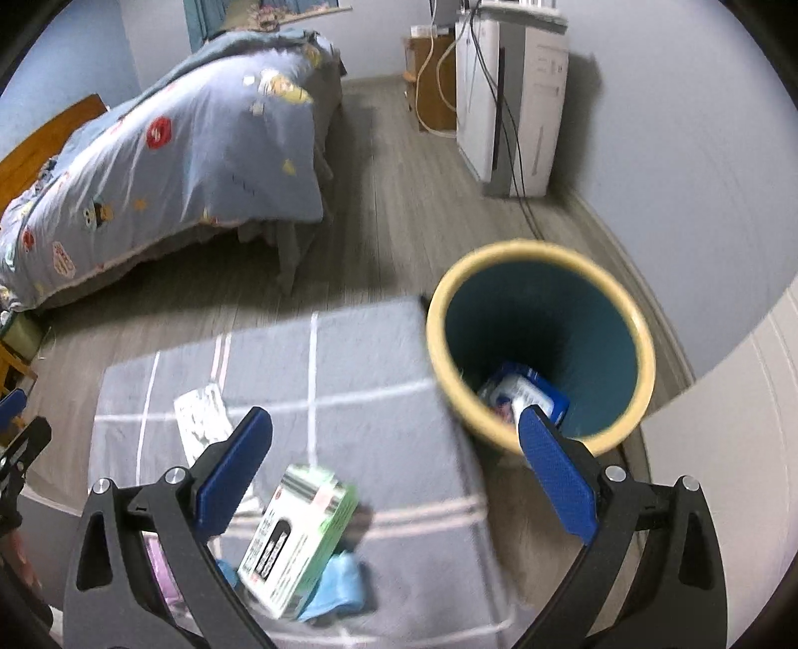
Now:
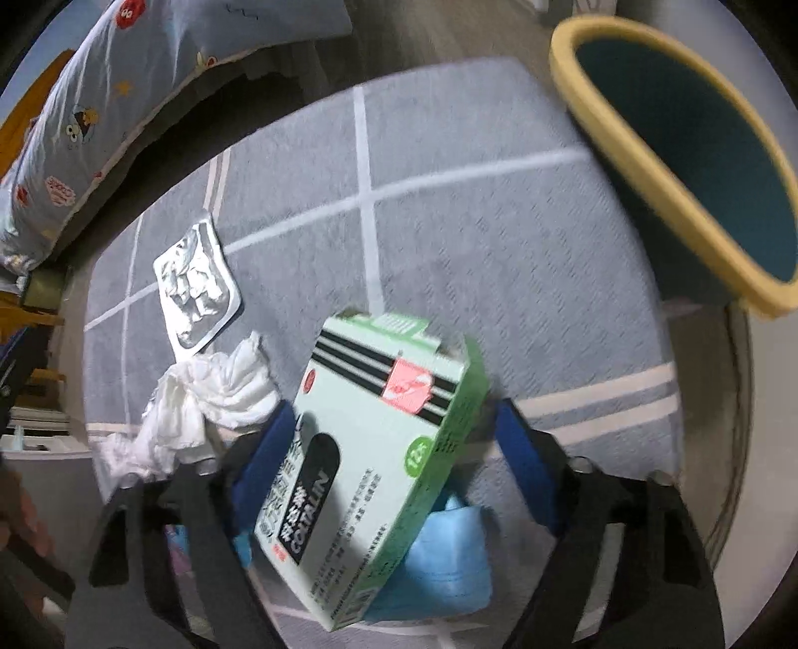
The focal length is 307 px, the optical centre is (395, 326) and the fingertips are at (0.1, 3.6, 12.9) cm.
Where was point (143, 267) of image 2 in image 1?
[161, 397]
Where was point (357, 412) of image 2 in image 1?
[299, 509]
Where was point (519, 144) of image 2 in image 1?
[398, 376]
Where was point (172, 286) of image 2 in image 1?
[190, 425]
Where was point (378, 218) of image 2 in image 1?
[317, 418]
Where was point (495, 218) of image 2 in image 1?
[376, 422]
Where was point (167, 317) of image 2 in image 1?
[184, 442]
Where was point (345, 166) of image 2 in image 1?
[302, 379]
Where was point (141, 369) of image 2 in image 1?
[157, 468]
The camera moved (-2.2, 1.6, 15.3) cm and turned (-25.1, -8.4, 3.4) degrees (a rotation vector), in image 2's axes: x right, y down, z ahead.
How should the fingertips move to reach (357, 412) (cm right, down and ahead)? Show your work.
Match in image 1: (299, 509)
Lens distortion: too large to triangulate
Estimated depth ≈ 10.7 cm
Right of the camera = (x - centre x) * depth / focal length = (357 - 395) * 10.7 / 307 = -1.3 cm
Down from the camera = (y - centre y) * depth / focal length = (412 - 326) * 10.7 / 307 = 3.0 cm
From the fingertips = (right, down, depth) - fingertips = (-1.3, 3.0, 10.7) - (0.1, 3.6, 12.9) = (-1.4, -0.6, -2.2) cm
Would closing now pinch that exact spot? maybe
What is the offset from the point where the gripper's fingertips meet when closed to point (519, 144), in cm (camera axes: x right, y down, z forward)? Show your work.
Match in image 1: (398, 376)
Lens distortion: too large to triangulate
Estimated depth ≈ 13.6 cm
Right of the camera ≈ 6.8 cm
Down from the camera ≈ -10.0 cm
From the fingertips = (right, down, depth) - fingertips = (6.8, -10.0, 13.6) - (0.1, 3.6, 12.9) = (6.7, -13.6, 0.7) cm
Would closing now pinch that exact spot? no
